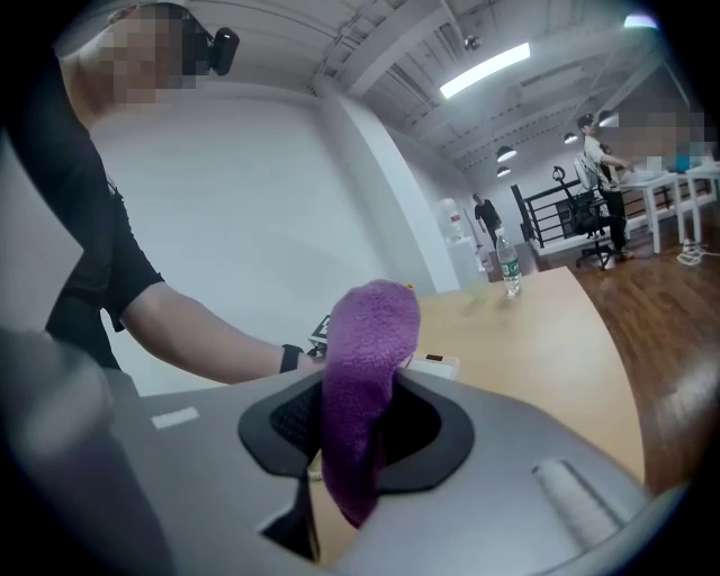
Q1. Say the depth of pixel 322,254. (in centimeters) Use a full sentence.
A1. Seen from the camera, pixel 322,254 lies at a depth of 96.3 cm.

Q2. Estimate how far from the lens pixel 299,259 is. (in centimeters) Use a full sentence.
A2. Along the camera's viewing axis, pixel 299,259 is 87.1 cm out.

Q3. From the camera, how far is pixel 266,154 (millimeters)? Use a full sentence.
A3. Pixel 266,154 is at a depth of 824 mm.

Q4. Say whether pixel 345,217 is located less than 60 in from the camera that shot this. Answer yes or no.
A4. yes

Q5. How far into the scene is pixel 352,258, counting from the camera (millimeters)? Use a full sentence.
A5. Pixel 352,258 appears at a camera distance of 1101 mm.

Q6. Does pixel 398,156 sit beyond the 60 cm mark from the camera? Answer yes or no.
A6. yes

